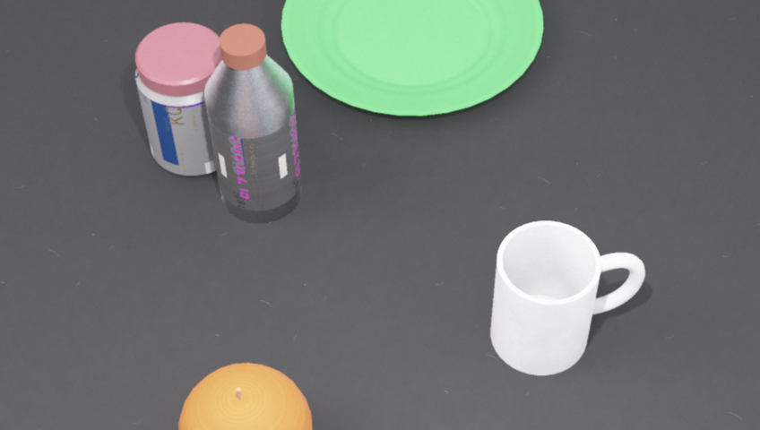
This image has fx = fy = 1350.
what is distance of the mug at pixel 551,276 to the camera
In inches, please.

36.4 inches

Tell me the distance from the viewpoint to the spot at 309,64. In inches, please.

42.1 inches

How far is the bottle at pixel 253,129 from where the picture was taken? In inches, please.

35.9 inches

How far into the scene is the jar at pixel 177,95, counting from the camera? In inches, please.

37.3 inches

Which one is less deep in the scene, the spot at 291,398 or the spot at 163,119?

the spot at 291,398

distance from camera to the spot at 495,12? In inches, please.

43.9 inches

the camera and the spot at 516,279 less than 28 inches apart? True or false?

false

